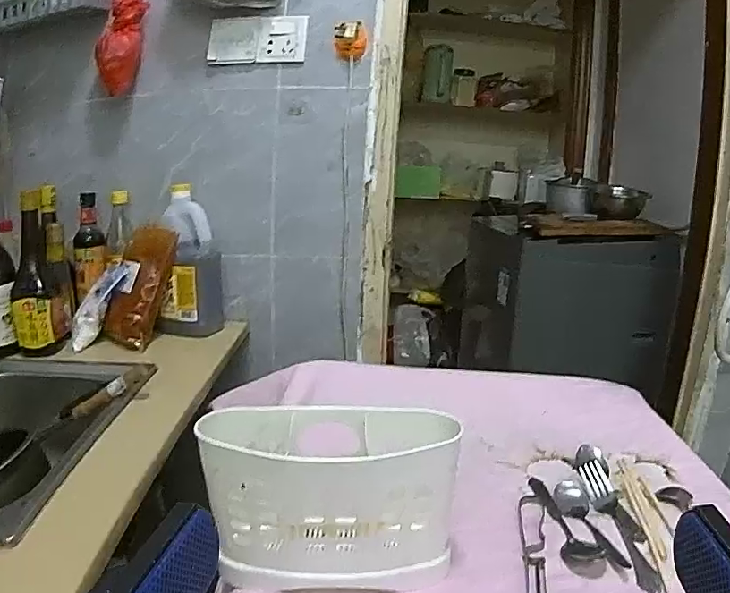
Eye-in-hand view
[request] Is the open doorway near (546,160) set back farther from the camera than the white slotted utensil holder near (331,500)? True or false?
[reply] true
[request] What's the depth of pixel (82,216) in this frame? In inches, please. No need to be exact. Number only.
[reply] 35
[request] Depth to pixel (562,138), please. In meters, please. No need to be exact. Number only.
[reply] 2.13
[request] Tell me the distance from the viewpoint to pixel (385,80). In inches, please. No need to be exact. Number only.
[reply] 36
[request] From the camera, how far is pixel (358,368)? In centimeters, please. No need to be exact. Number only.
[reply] 70
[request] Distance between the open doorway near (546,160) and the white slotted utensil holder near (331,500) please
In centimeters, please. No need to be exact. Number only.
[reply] 212
